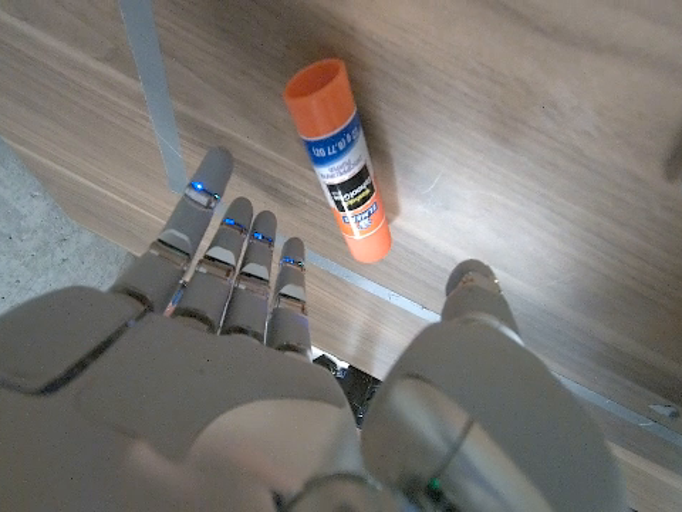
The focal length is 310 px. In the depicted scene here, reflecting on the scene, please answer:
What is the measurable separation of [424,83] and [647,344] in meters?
0.206

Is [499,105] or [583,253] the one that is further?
[583,253]

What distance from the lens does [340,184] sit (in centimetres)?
14.9

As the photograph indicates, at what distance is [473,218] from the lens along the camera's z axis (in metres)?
0.177

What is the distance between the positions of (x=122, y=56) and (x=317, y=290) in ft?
0.745

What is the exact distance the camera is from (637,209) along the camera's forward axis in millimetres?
146

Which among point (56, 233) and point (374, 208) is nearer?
point (374, 208)

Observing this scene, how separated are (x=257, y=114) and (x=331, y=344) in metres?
0.342

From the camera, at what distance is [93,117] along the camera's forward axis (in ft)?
0.704

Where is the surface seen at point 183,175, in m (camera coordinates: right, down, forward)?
(-0.124, -0.058, 0.235)

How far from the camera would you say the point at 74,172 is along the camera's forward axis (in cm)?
29.8

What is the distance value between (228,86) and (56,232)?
465mm

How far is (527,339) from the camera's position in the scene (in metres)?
0.256

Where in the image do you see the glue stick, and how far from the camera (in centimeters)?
(338, 158), 13.8 centimeters

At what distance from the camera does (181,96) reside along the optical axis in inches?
6.77

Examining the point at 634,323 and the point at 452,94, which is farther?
the point at 634,323

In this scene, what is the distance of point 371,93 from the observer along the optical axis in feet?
0.455

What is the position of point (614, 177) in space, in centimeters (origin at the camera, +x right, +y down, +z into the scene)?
(10.5, -2.8, 13.8)
